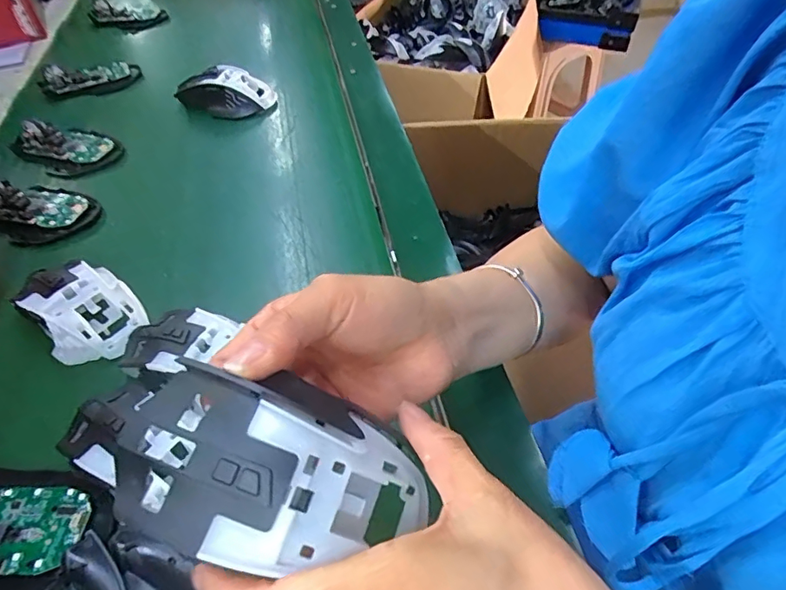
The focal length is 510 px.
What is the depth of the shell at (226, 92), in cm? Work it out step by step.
Edge pixels: (185, 79), (276, 106)
Physical size ≈ 11.0 cm
Size in the image = √((276 − 185)² + (106 − 79)²) = 95 px
Distance from the camera = focal length × physical size ÷ size in the image = 510 × 11.0 ÷ 95 = 59.1 cm
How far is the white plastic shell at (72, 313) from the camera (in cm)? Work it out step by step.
Edge pixels: (45, 268), (115, 359)
Physical size ≈ 8.4 cm
Size in the image = √((115 − 45)² + (359 − 268)²) = 115 px
Distance from the camera = focal length × physical size ÷ size in the image = 510 × 8.4 ÷ 115 = 37.3 cm
